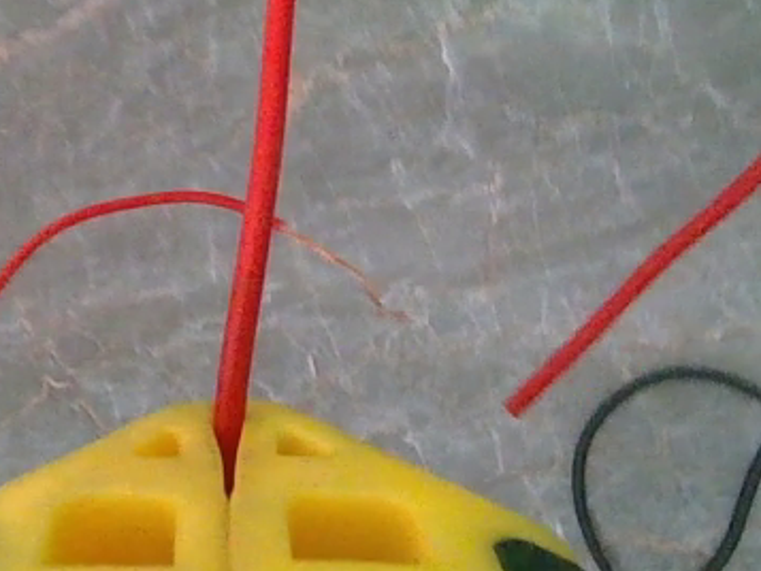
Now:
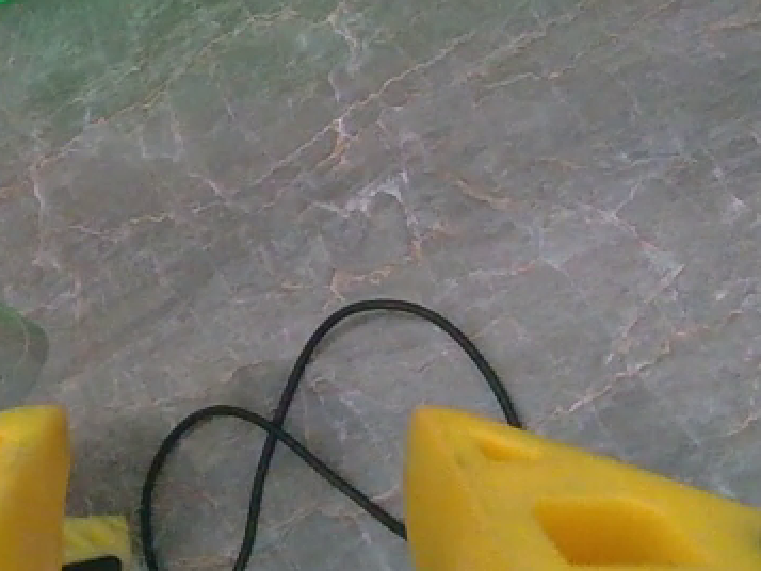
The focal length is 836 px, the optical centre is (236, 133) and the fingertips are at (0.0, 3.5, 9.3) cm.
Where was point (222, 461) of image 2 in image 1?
[698, 433]
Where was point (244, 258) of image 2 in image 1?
[755, 195]
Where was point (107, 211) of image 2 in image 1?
[548, 98]
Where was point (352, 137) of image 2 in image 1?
out of view
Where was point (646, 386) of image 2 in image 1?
out of view
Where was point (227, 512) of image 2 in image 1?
[699, 494]
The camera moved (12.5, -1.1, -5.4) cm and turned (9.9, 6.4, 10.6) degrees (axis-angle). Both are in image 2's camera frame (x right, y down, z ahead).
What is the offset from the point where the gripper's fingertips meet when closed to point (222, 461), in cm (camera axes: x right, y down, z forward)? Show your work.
In image 1: (698, 433)
Lens distortion: small
With the camera's turn undone = (698, 433) rotated by (-9.9, -6.4, -10.6) degrees = (670, 498)
Shift in x = 670 - 222 = 448 px
Pixels from centre = 670 - 236 = 434 px
Depth = (focal length * move right - pixels from centre * move ahead) / shift = (836 * 12.5 - 434 * (-5.4)) / 448 = (10450 - (-2343.6)) / 448 = 12793.6 / 448 = 28.6 cm
Right of the camera = (x - centre x) * depth / focal length = (222 - 236) * 28.6 / 836 = -0.5 cm
Down from the camera = (y - centre y) * depth / focal length = (461 - 133) * 28.6 / 836 = 11.2 cm
From the fingertips = (right, down, depth) - fingertips = (-0.5, 11.2, 28.6) - (0.0, 3.5, 9.3) = (-0.5, 7.7, 19.3) cm
Would closing now pinch that exact spot? no
